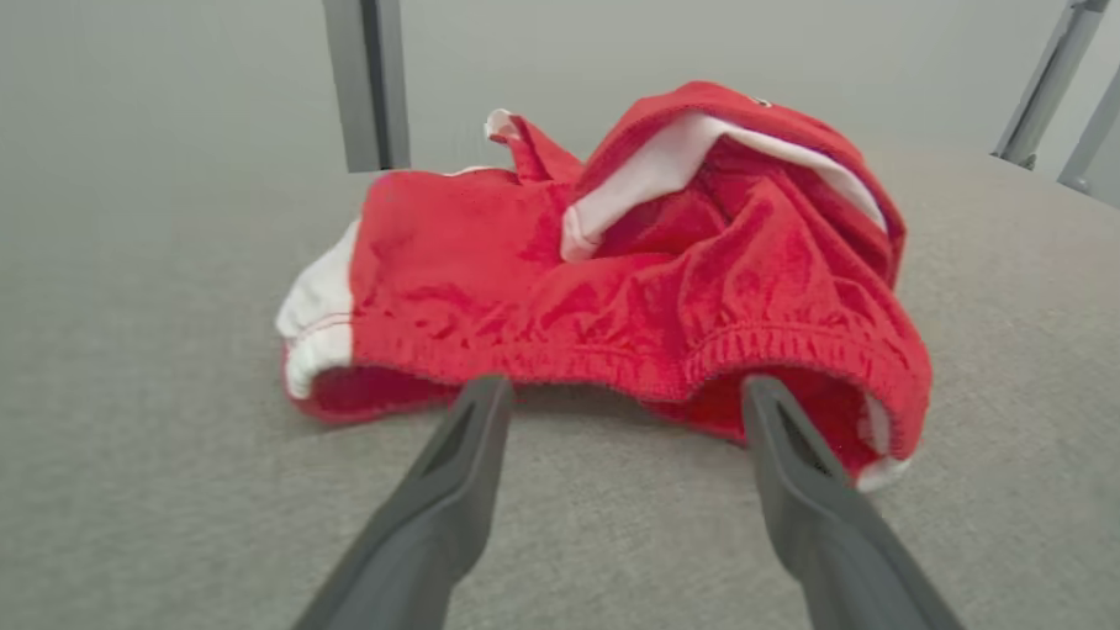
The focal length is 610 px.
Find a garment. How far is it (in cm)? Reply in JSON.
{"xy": [659, 269], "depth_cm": 20.6}
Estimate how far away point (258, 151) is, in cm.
55.6
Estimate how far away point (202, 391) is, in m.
0.187
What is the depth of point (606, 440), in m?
0.194
